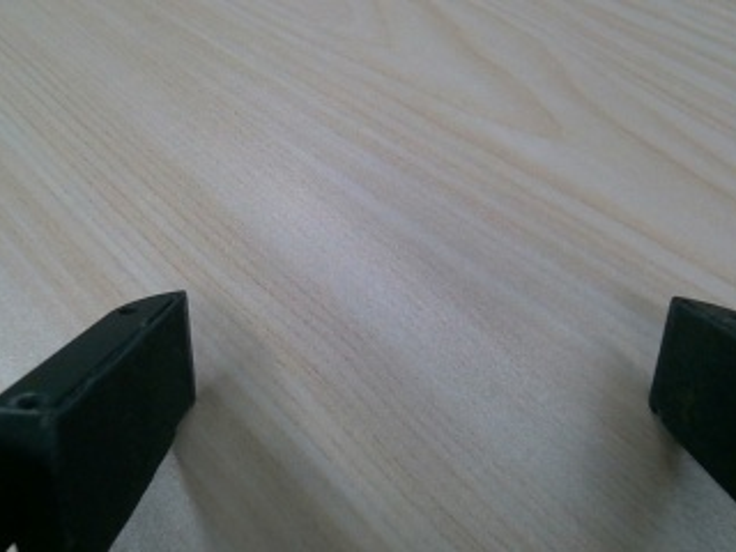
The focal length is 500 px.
- direct distance the surface at (438, 385)–the surface at (281, 431): 3 centimetres
- the surface at (396, 399) camera depth: 10 centimetres
- depth to the surface at (17, 343): 11 centimetres
- the surface at (396, 399) to the surface at (679, 311) dist: 5 centimetres
